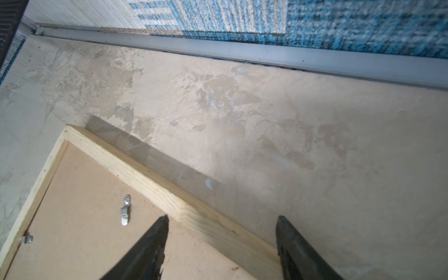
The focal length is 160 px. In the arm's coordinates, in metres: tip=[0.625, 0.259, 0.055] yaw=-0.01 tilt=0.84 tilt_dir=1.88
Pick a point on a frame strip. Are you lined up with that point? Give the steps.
Frame strip: pixel (150, 174)
Going straight down, the gripper lands at: (228, 222)
Error right in the image ≈ -0.076 m
Error up in the image ≈ 0.035 m
Image right, in the arm's axes = (cos(yaw), sin(yaw)) = (cos(-0.01), sin(-0.01)) = (1.000, -0.010)
Image up, in the arm's axes = (-sin(yaw), cos(yaw)) = (0.010, 1.000)
Move = error right * image right + error up * image up = -0.076 * (1.000, -0.010) + 0.035 * (0.010, 1.000) = (-0.076, 0.036) m
Goal = tip + move = (0.625, 0.259) + (-0.076, 0.036) = (0.549, 0.295) m
Distance to move = sqrt((-0.076)^2 + 0.036^2) = 0.084 m
Lined up (within 0.02 m)? 0.084 >= 0.02, so no
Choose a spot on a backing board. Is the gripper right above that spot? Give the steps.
Backing board: pixel (80, 218)
Going straight down, the gripper lands at: (228, 222)
Error right in the image ≈ -0.174 m
Error up in the image ≈ -0.005 m (as if seen from straight overhead; perspective puts the point's pixel above the landing spot)
Image right, in the arm's axes = (cos(yaw), sin(yaw)) = (cos(-0.01), sin(-0.01)) = (1.000, -0.010)
Image up, in the arm's axes = (-sin(yaw), cos(yaw)) = (0.010, 1.000)
Move = error right * image right + error up * image up = -0.174 * (1.000, -0.010) + (-0.005) * (0.010, 1.000) = (-0.174, -0.003) m
Goal = tip + move = (0.625, 0.259) + (-0.174, -0.003) = (0.451, 0.256) m
Distance to move = sqrt((-0.174)^2 + (-0.003)^2) = 0.174 m
Lined up (within 0.02 m)? 0.174 >= 0.02, so no
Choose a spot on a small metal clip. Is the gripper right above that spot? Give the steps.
Small metal clip: pixel (125, 213)
Going straight down, the gripper lands at: (228, 222)
Error right in the image ≈ -0.106 m
Error up in the image ≈ 0.003 m
Image right, in the arm's axes = (cos(yaw), sin(yaw)) = (cos(-0.01), sin(-0.01)) = (1.000, -0.010)
Image up, in the arm's axes = (-sin(yaw), cos(yaw)) = (0.010, 1.000)
Move = error right * image right + error up * image up = -0.106 * (1.000, -0.010) + 0.003 * (0.010, 1.000) = (-0.106, 0.004) m
Goal = tip + move = (0.625, 0.259) + (-0.106, 0.004) = (0.519, 0.263) m
Distance to move = sqrt((-0.106)^2 + 0.004^2) = 0.106 m
Lined up (within 0.02 m)? 0.106 >= 0.02, so no
